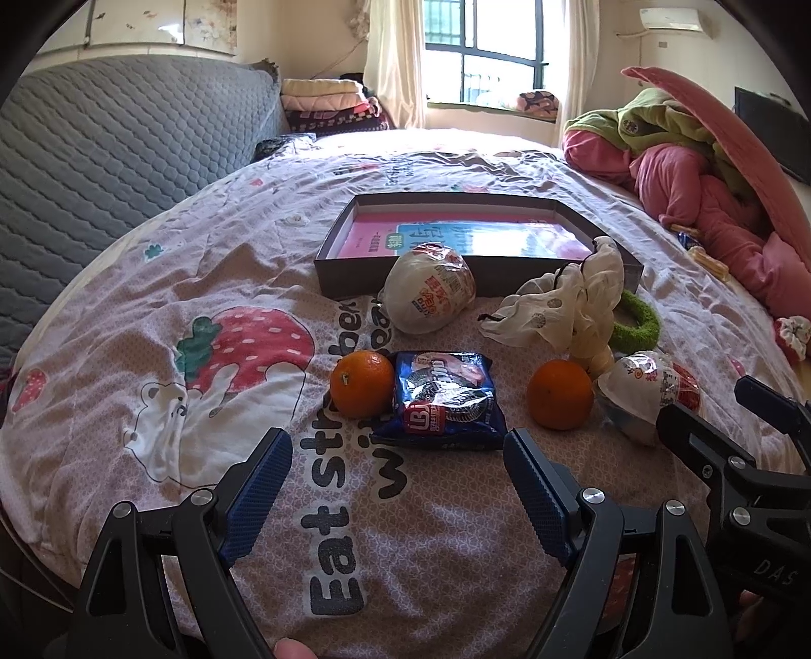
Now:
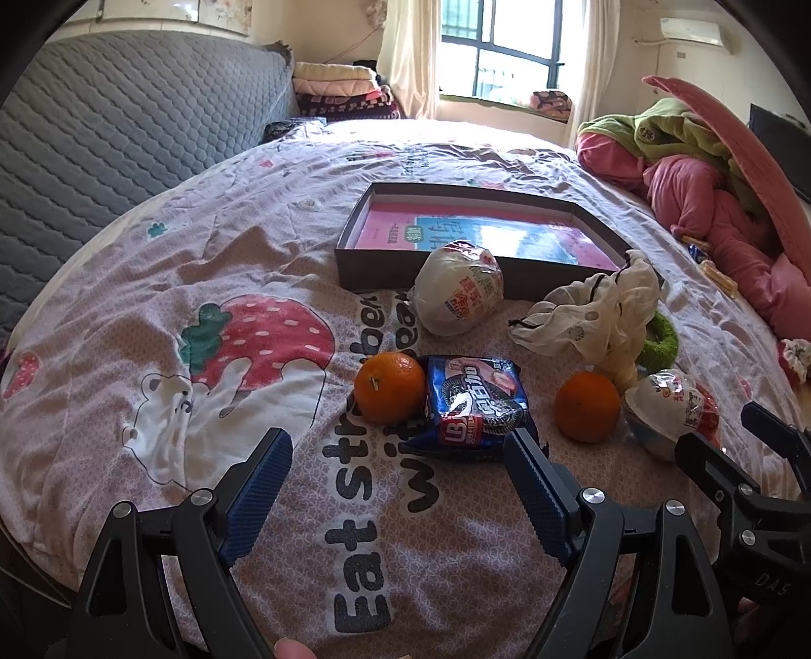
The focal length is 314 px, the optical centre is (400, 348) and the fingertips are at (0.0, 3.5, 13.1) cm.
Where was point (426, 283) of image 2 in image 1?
[394, 285]
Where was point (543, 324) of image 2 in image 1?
[509, 315]
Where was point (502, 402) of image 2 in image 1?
[468, 391]
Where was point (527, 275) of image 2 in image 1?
[503, 272]
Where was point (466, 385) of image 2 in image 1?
[432, 377]
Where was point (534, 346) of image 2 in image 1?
[503, 338]
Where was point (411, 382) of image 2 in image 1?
[379, 376]
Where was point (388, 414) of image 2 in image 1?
[360, 408]
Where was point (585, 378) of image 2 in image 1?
[558, 367]
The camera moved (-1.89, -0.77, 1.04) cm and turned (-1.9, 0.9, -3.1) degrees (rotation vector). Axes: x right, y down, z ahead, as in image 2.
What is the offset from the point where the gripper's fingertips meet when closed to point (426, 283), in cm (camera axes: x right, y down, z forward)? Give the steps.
In image 1: (394, 285)
Lens distortion: small
Corrected for the turn = (394, 285) rotated by (1.9, -0.9, 3.1) degrees = (393, 274)
Parallax in x = 393 - 426 = -33 px
Pixels from centre = 393 - 400 = -7 px
Depth = (focal length × move right - pixels from centre × move ahead) / parallax = (314 × (-1.89) - (-7) × 1.04) / (-33) = (-593.46 - (-7.28)) / (-33) = -586.18 / (-33) = 17.8 cm
Right of the camera = (x - centre x) × depth / focal length = (426 - 400) × 17.8 / 314 = 1.5 cm
Down from the camera = (y - centre y) × depth / focal length = (283 - 348) × 17.8 / 314 = -3.7 cm
Offset = (right, down, depth) - fingertips = (1.5, -3.7, 17.8) - (0.0, 3.5, 13.1) = (1.5, -7.2, 4.7) cm
Would the fingertips close on that exact spot? no
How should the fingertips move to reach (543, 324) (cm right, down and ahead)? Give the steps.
In image 1: (509, 315)
Lens distortion: too large to triangulate
Estimated depth ≈ 16.6 cm
Right of the camera ≈ 8.2 cm
Down from the camera ≈ -1.4 cm
Offset = (right, down, depth) - fingertips = (8.2, -1.4, 16.6) - (0.0, 3.5, 13.1) = (8.2, -4.9, 3.5) cm
Would the fingertips close on that exact spot? no
